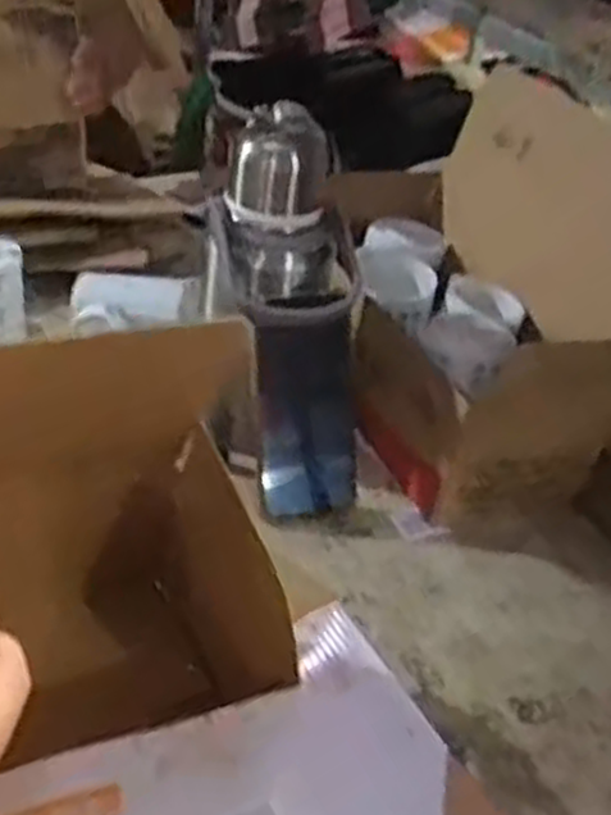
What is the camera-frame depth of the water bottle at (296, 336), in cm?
68.6
